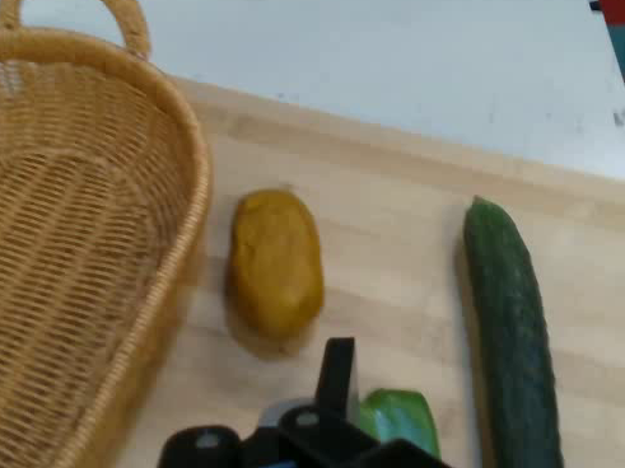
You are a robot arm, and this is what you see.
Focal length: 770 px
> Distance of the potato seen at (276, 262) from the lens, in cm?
43.0
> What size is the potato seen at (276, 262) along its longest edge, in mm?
88
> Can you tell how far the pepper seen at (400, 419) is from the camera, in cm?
40.6
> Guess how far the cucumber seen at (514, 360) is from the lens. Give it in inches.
16.6
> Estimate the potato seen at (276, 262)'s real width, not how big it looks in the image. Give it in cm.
5.1
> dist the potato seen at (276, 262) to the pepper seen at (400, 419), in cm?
10.9
